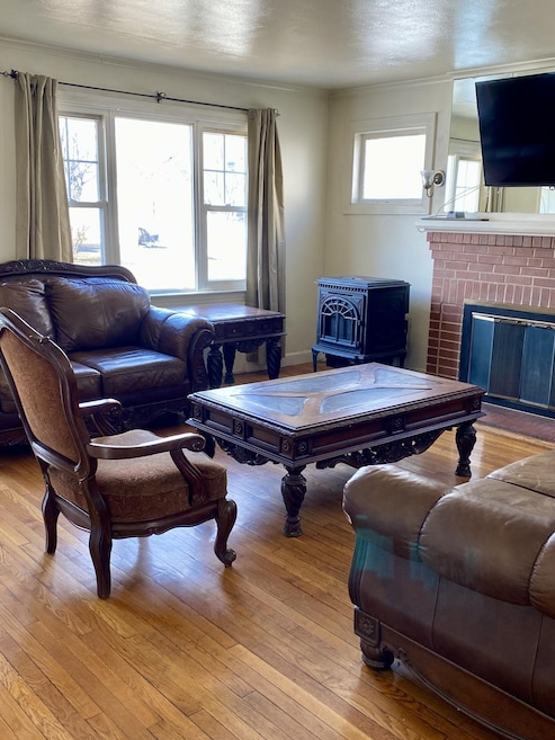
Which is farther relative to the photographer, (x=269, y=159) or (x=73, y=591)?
(x=269, y=159)

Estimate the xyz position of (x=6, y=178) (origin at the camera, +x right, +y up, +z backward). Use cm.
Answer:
(-182, 129, -491)

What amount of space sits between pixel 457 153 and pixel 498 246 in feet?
3.03

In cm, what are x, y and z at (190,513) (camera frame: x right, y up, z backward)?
(-34, -56, -277)

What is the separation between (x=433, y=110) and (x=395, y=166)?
621 mm

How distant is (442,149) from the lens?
18.7ft

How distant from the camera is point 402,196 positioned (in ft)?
20.3

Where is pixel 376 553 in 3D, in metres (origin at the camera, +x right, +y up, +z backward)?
(0.29, -0.55, -2.10)

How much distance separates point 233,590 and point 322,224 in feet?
15.5

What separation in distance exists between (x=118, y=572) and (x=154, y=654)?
612 millimetres

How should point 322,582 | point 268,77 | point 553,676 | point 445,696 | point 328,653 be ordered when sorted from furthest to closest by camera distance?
point 268,77 > point 322,582 > point 328,653 > point 445,696 > point 553,676

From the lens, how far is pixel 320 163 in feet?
21.9

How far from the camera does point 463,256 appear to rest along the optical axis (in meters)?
5.55

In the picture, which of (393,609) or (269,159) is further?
(269,159)

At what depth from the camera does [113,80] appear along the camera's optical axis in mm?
5294

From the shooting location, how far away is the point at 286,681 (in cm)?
217

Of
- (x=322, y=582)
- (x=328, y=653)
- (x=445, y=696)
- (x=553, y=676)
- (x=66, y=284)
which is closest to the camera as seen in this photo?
(x=553, y=676)

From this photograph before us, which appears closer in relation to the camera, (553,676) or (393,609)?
(553,676)

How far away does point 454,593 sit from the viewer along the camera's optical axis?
189 centimetres

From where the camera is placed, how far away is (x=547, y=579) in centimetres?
160

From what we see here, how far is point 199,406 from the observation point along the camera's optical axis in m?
3.56

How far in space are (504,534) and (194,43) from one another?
402 cm

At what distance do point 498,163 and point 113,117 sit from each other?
2813mm
